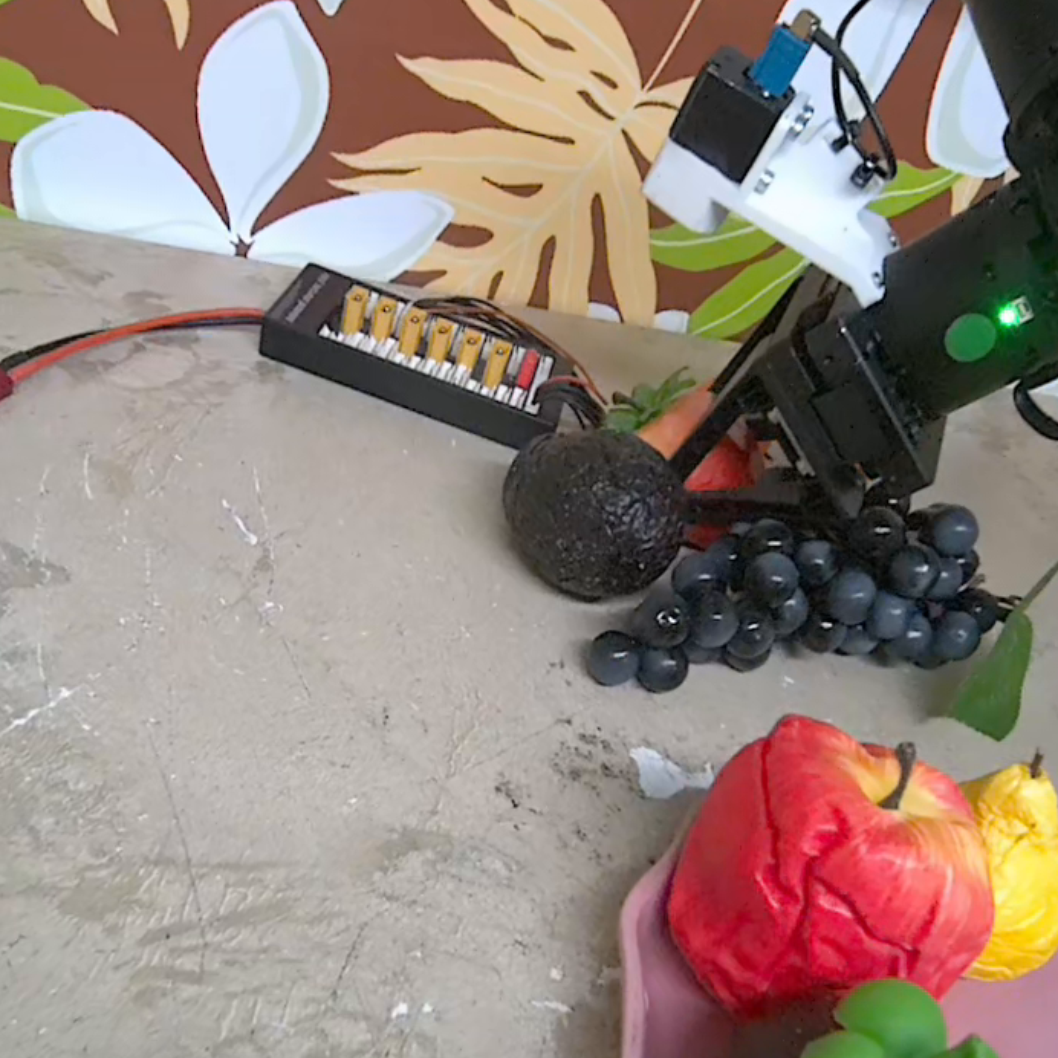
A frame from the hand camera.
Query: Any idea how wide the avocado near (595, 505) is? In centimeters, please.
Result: approx. 6.3 cm
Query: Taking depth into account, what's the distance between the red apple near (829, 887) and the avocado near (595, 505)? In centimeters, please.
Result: approx. 16.6 cm
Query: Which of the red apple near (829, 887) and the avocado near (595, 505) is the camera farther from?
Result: the avocado
